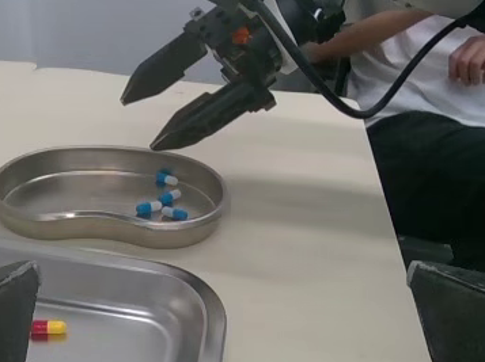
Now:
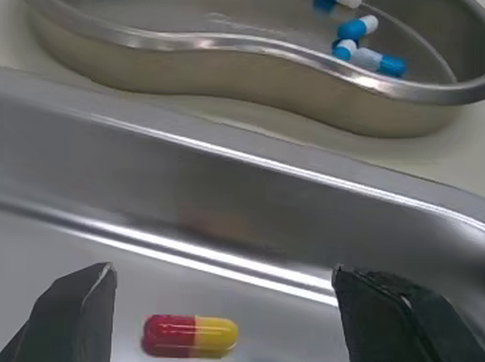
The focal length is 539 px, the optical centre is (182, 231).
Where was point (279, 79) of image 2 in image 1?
[108, 227]
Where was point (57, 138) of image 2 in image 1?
[0, 260]
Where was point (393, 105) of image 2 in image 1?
[160, 232]
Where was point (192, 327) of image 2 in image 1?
[48, 324]
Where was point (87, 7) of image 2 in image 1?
[29, 202]
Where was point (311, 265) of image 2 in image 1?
[109, 302]
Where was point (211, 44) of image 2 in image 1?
[74, 215]
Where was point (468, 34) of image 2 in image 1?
[219, 194]
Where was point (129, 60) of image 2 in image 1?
[38, 226]
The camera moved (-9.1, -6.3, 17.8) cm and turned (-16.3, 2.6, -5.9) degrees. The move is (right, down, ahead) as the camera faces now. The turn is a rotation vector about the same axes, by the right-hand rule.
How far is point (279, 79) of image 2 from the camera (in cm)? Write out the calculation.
Match in image 1: (108, 227)
Lens distortion: small
With the camera's turn undone = (108, 227) rotated by (16.3, -2.6, 5.9) degrees = (88, 59)
Parallax in x = 88 - 279 = -191 px
Pixels from centre = 88 - 182 = -94 px
Depth = (focal length * move right - pixels from centre * move ahead) / parallax = (539 * (-9.1) - (-94) * 17.8) / (-191) = (-4904.9 - (-1673.2)) / (-191) = -3231.7 / (-191) = 16.9 cm
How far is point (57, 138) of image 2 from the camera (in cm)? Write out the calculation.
Match in image 1: (0, 260)
Lens distortion: small
With the camera's turn undone = (0, 260) rotated by (16.3, -2.6, 5.9) degrees = (-28, 82)
Parallax in x = -28 - 57 = -85 px
Pixels from centre = -28 - 182 = -210 px
Depth = (focal length * move right - pixels from centre * move ahead) / parallax = (539 * (-9.1) - (-210) * 17.8) / (-85) = (-4904.9 - (-3738)) / (-85) = -1166.9 / (-85) = 13.7 cm
